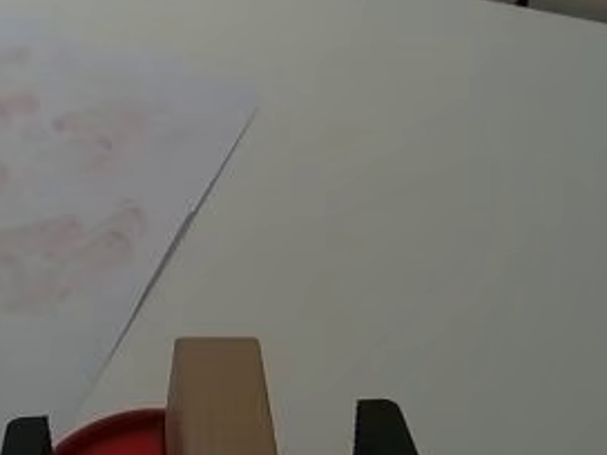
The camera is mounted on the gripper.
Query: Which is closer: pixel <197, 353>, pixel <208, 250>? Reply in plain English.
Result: It looks like pixel <197, 353> is nearer.
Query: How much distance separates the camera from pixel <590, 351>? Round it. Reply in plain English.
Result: Roughly 26 cm from the viewpoint.
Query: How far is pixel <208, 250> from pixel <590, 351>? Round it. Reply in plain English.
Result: Approximately 11 cm.
